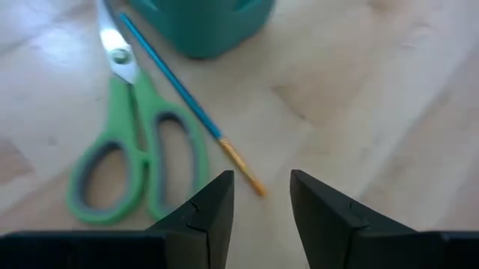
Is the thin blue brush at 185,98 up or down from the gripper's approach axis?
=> Up
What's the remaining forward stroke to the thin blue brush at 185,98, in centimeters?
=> Approx. 6.2 centimeters
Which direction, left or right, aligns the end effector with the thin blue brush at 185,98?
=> Left
